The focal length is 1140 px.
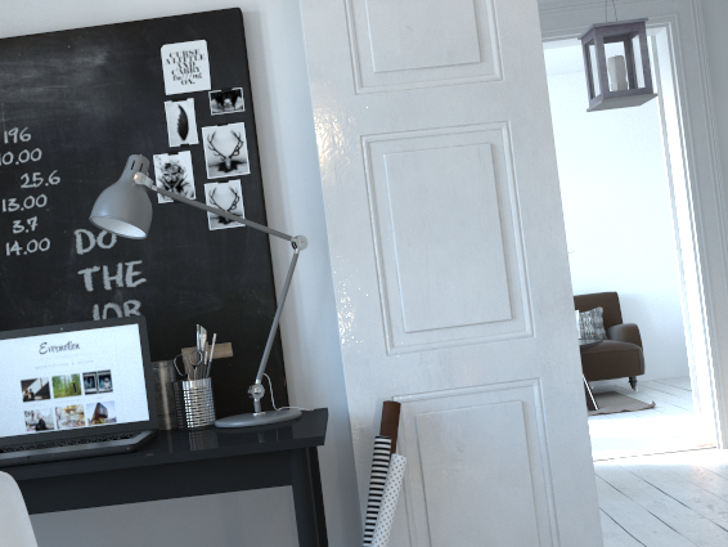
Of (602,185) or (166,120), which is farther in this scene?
(602,185)

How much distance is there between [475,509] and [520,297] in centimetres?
59

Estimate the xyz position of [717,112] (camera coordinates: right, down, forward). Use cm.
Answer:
(192, -88, 637)

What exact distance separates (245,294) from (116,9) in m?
0.91

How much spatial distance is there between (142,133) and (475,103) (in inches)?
37.1

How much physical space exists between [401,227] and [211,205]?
55 centimetres

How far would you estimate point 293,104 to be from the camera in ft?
10.8

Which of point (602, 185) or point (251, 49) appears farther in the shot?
point (602, 185)

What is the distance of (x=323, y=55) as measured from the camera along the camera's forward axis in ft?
10.2

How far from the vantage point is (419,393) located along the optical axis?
3.14m

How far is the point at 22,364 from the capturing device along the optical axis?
9.44 ft

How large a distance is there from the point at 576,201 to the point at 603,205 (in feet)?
0.79

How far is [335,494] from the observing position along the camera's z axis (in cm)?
327

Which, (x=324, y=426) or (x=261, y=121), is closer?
(x=324, y=426)

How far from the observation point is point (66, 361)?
2880 mm

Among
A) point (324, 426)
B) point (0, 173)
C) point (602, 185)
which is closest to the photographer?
point (324, 426)

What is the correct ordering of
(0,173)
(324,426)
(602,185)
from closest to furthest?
(324,426), (0,173), (602,185)

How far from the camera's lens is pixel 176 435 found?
9.33ft

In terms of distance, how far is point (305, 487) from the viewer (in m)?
2.53

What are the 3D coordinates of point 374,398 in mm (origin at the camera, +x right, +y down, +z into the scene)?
(29, 340, 3110)

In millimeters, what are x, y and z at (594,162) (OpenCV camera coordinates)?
(2054, -986, 10354)

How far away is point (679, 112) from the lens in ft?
20.8

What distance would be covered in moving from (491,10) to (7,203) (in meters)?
1.47
